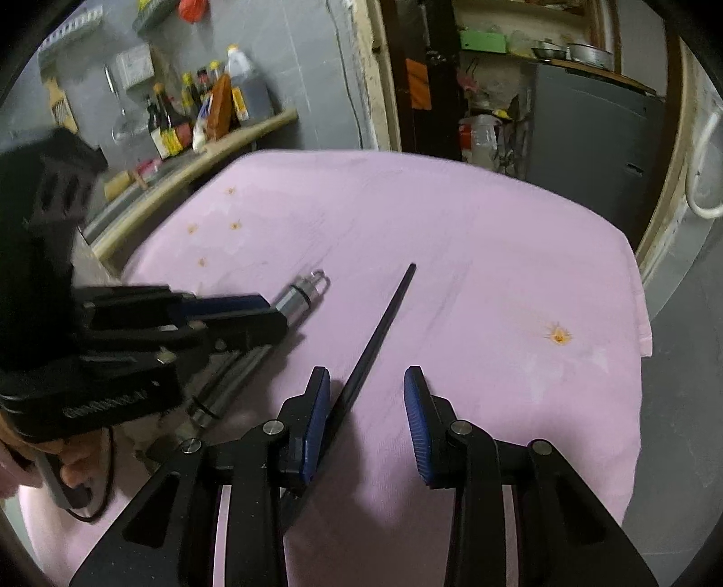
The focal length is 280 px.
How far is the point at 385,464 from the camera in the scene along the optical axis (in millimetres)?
105

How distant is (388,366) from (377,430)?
3.3 centimetres

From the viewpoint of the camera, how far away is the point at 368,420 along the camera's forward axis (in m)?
0.119

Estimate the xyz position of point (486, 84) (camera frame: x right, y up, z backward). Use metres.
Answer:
(0.740, 1.321, -1.142)

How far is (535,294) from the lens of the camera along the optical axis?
0.144 meters

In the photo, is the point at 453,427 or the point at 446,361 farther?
the point at 446,361

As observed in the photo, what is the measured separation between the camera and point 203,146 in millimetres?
573

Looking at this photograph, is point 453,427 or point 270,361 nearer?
point 453,427

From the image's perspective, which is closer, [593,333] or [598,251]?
[593,333]

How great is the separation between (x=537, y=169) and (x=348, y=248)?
86.9cm

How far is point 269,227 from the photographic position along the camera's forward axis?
0.221 meters

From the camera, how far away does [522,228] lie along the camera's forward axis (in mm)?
176

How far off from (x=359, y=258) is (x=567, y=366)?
14.3 cm

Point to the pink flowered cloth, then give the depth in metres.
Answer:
[497, 271], 0.159 metres

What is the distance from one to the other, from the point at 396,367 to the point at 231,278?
14.0 centimetres

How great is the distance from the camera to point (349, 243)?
0.192m

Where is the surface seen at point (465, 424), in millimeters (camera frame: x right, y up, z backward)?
(31, -37, -76)

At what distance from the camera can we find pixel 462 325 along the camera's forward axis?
0.141 metres
